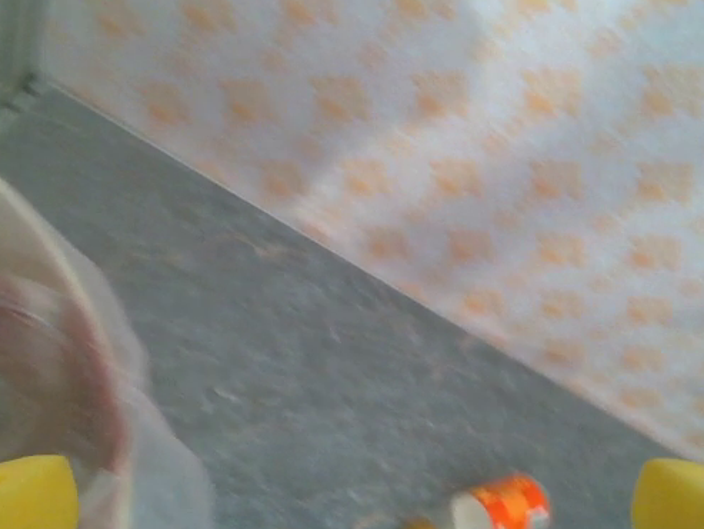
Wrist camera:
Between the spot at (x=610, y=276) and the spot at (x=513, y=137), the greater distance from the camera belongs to the spot at (x=610, y=276).
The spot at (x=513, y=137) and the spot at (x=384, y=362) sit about 27 centimetres from each other.
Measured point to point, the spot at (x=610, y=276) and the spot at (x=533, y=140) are 20 centimetres apart.
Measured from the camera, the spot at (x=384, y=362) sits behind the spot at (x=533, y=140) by 10 centimetres.
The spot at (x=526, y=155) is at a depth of 53 centimetres.
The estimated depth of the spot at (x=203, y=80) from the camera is 55 centimetres.
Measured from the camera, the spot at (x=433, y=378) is 64 centimetres away.
